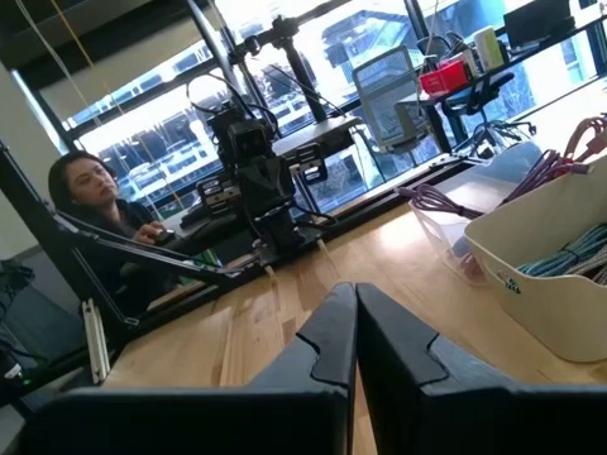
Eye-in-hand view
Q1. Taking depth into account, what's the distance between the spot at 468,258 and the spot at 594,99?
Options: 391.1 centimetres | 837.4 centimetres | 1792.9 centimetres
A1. 391.1 centimetres

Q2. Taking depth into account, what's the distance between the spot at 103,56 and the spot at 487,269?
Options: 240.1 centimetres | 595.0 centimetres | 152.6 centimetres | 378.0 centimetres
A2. 378.0 centimetres

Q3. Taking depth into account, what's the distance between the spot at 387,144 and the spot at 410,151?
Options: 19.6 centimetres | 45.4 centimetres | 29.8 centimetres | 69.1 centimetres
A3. 19.6 centimetres

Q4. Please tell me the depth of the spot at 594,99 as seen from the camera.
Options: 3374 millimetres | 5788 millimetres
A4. 3374 millimetres

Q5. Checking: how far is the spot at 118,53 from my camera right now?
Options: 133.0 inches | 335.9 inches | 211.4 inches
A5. 133.0 inches

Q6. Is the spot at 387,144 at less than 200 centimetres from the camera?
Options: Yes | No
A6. No

